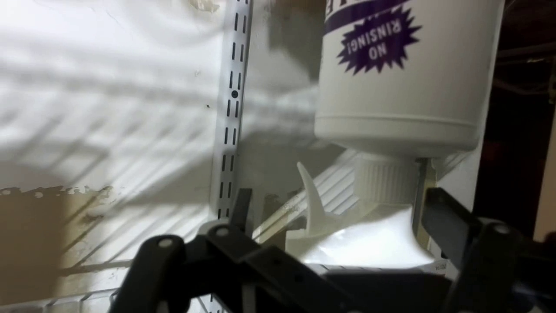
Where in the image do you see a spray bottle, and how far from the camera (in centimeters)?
[399,95], 13.5 centimeters

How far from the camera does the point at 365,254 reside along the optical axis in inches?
6.51

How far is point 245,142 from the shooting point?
0.390 meters

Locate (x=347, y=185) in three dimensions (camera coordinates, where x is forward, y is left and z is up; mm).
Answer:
(493, -105, -42)

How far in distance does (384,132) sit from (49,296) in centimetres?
34.7

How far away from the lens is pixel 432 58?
0.427 feet

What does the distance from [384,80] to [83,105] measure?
282 mm

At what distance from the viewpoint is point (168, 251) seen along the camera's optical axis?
0.336 feet

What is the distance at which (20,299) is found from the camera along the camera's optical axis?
0.295 m

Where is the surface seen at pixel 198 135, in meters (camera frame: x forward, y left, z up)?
(0.360, 0.092, 0.026)

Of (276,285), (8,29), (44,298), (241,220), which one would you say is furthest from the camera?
(44,298)

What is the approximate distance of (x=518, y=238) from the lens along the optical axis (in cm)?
11.2

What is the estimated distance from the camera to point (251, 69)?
380 mm

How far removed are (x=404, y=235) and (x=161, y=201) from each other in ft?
0.882

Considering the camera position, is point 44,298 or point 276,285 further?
point 44,298

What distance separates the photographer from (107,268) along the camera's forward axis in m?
0.330

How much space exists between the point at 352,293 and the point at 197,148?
1.004 feet

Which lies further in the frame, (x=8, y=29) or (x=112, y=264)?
(x=112, y=264)
